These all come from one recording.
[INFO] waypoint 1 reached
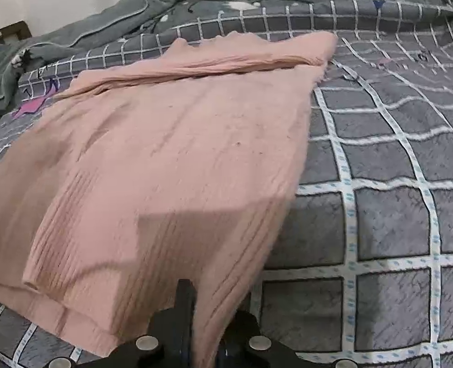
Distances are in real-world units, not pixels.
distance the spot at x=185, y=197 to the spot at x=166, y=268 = 1.3 inches
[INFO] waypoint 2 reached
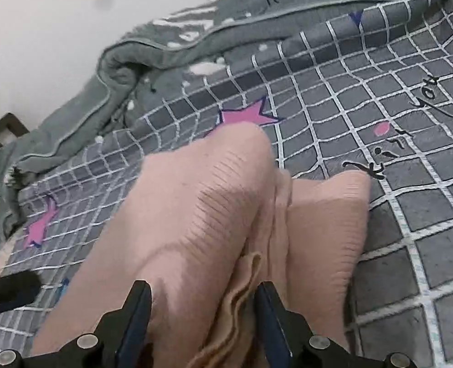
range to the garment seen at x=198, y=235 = 4.9 inches
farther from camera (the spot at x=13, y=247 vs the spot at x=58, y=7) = the spot at x=58, y=7
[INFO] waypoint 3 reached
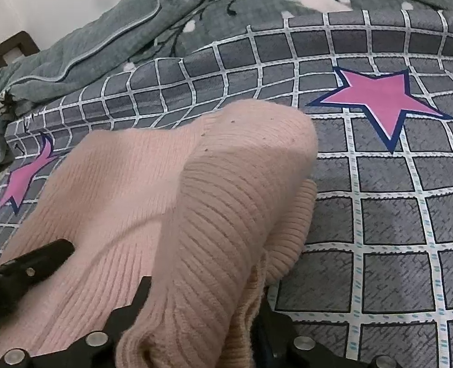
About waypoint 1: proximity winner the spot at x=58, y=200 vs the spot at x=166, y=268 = the spot at x=166, y=268
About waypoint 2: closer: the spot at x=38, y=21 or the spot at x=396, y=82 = the spot at x=396, y=82
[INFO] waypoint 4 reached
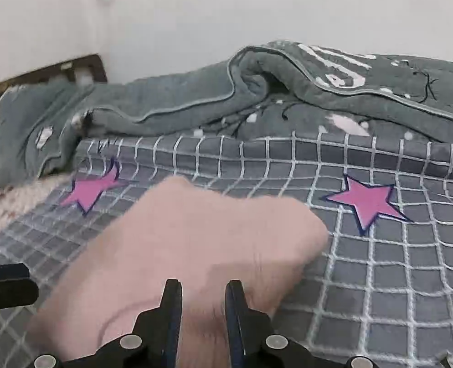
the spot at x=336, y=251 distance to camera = 10.9 inches
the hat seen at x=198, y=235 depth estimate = 9.7 inches
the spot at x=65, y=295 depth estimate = 7.1 inches
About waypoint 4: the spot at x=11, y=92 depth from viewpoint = 27.3 inches
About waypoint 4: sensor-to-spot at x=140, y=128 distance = 22.0 inches
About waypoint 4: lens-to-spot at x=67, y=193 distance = 19.6 inches
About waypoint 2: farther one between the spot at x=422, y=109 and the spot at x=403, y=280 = the spot at x=422, y=109
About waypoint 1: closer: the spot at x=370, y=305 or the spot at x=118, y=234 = the spot at x=370, y=305
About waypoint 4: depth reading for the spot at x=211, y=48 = 34.8 inches
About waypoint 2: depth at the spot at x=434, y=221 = 5.4 inches
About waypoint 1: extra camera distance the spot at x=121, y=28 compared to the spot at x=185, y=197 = 16.2 inches
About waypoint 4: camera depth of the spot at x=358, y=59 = 19.8 inches
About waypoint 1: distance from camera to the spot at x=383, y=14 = 14.9 inches
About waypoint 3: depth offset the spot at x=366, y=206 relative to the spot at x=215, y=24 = -5.9 inches
